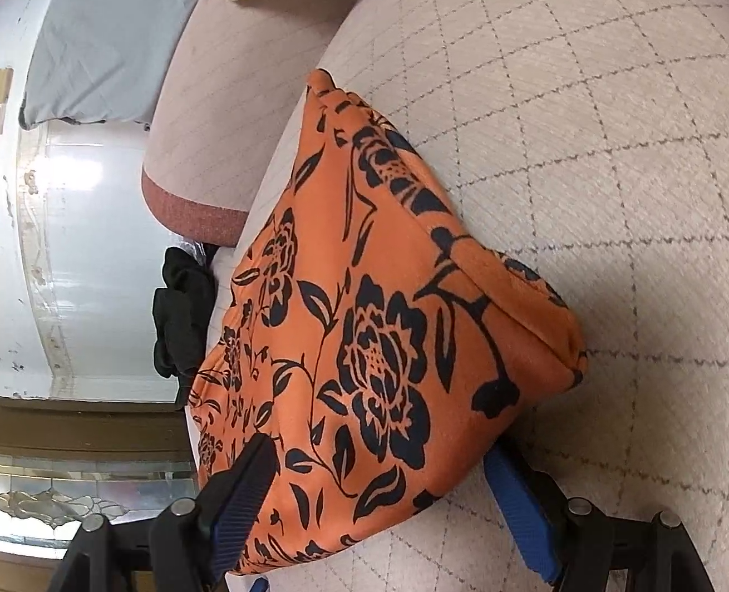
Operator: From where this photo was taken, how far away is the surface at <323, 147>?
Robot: around 6.7 inches
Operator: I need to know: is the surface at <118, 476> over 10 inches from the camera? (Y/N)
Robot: Y
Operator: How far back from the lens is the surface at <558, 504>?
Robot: around 2.5 inches
